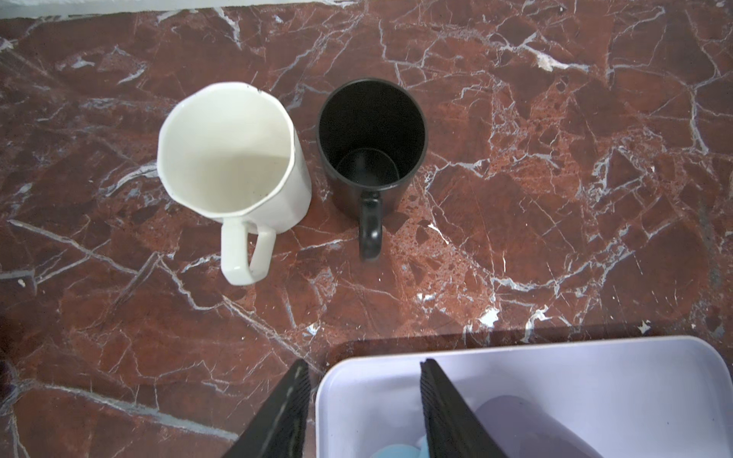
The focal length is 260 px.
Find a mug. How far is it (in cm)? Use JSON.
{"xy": [372, 128], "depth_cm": 23.9}
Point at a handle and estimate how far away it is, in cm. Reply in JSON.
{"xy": [370, 213], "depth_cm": 19.0}
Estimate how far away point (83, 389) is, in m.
0.230
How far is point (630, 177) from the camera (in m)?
0.287
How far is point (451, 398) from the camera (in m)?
0.072
